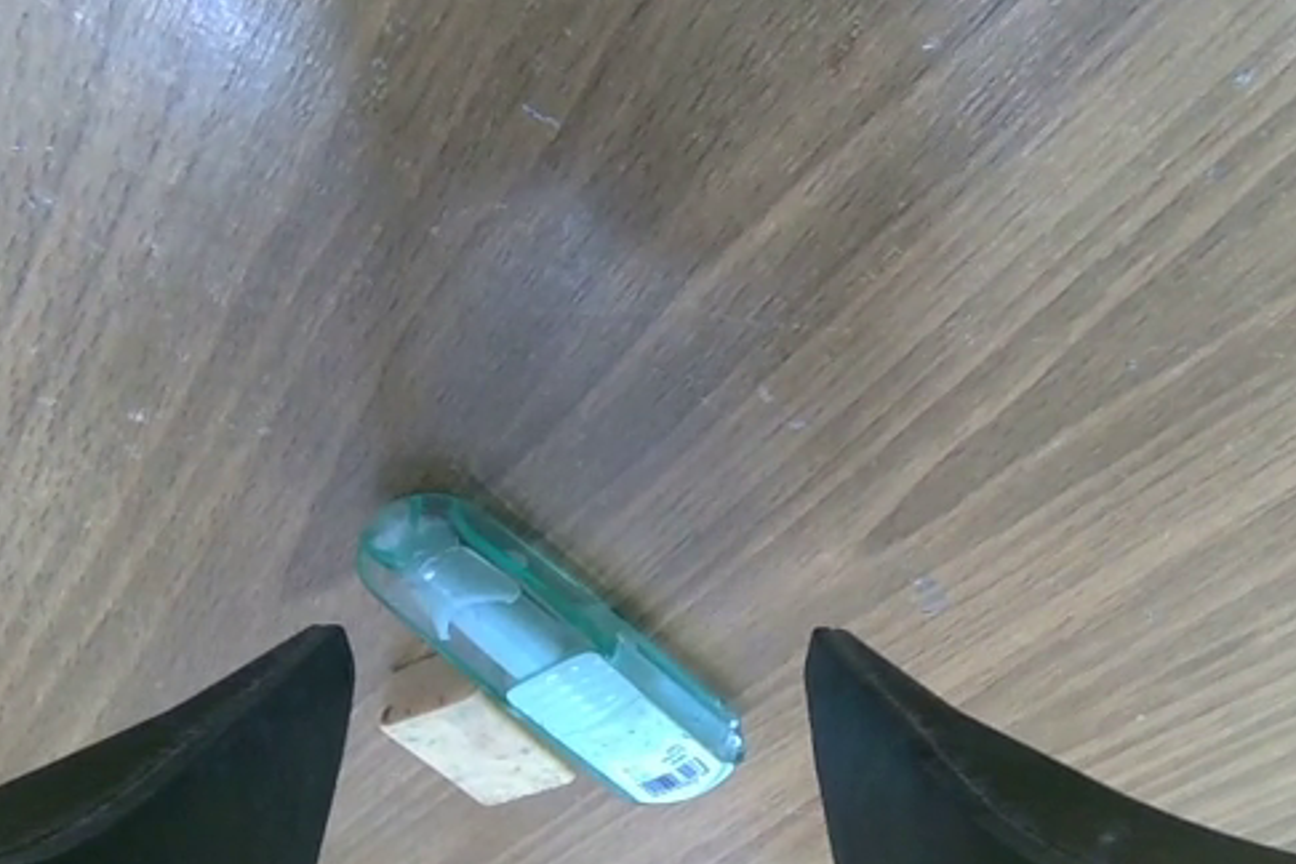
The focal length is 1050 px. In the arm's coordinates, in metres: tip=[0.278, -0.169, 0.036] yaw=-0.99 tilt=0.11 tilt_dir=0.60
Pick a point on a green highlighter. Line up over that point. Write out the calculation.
Green highlighter: at (521, 625)
Going straight down, the gripper lands at: (580, 535)
Offset right in the image ≈ -0.009 m
Offset up in the image ≈ -0.008 m
Image right, in the arm's axes = (cos(yaw), sin(yaw)) = (cos(-0.99), sin(-0.99)) = (0.549, -0.836)
Image up, in the arm's axes = (-sin(yaw), cos(yaw)) = (0.836, 0.549)
Move = offset right * image right + offset up * image up = -0.009 * (0.549, -0.836) + (-0.008) * (0.836, 0.549) = (-0.012, 0.003) m
Goal = tip + move = (0.278, -0.169) + (-0.012, 0.003) = (0.266, -0.166) m
Distance to move = sqrt((-0.012)^2 + 0.003^2) = 0.012 m
Lined up before the move (within 0.02 m)? 0.012 < 0.02, so yes
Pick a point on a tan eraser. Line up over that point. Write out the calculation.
Tan eraser: at (438, 716)
Going straight down, the gripper lands at: (580, 535)
Offset right in the image ≈ -0.025 m
Offset up in the image ≈ -0.033 m
Image right, in the arm's axes = (cos(yaw), sin(yaw)) = (cos(-0.99), sin(-0.99)) = (0.549, -0.836)
Image up, in the arm's axes = (-sin(yaw), cos(yaw)) = (0.836, 0.549)
Move = offset right * image right + offset up * image up = -0.025 * (0.549, -0.836) + (-0.033) * (0.836, 0.549) = (-0.041, 0.003) m
Goal = tip + move = (0.278, -0.169) + (-0.041, 0.003) = (0.237, -0.166) m
Distance to move = sqrt((-0.041)^2 + 0.003^2) = 0.041 m
Lined up before the move (within 0.02 m)? 0.041 >= 0.02, so no
